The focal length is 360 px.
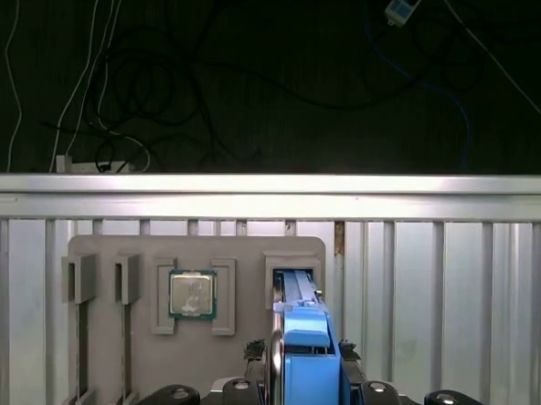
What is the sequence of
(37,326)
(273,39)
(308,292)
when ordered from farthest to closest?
(273,39)
(37,326)
(308,292)

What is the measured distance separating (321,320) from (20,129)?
52.65 inches

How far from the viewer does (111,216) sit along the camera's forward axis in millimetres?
295

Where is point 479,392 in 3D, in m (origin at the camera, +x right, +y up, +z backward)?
(0.171, -0.156, -0.293)

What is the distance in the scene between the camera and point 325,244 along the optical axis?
29.5 centimetres

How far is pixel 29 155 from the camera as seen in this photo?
114.7 centimetres

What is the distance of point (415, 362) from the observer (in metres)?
0.293

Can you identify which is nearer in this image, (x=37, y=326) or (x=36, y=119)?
(x=37, y=326)

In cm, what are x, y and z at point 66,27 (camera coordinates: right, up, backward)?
(-65.9, 56.5, -115.5)

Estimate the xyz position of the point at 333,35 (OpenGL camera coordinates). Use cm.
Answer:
(19.5, 52.1, -113.8)

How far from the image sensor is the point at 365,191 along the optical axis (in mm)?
296

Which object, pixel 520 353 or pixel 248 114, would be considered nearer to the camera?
pixel 520 353

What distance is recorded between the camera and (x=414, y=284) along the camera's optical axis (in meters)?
0.295

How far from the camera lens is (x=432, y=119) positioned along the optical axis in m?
1.143

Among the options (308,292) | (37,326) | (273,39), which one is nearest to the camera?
(308,292)

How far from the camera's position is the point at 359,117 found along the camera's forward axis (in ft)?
3.741

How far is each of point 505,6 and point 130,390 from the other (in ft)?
4.650

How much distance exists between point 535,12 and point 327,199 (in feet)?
4.214

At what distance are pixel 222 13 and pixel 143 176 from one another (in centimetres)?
101.8

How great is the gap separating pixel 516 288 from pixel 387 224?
0.388ft

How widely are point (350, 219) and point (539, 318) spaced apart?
0.175 m

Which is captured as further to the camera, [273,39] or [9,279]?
[273,39]

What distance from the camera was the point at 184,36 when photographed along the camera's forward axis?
1.142 m
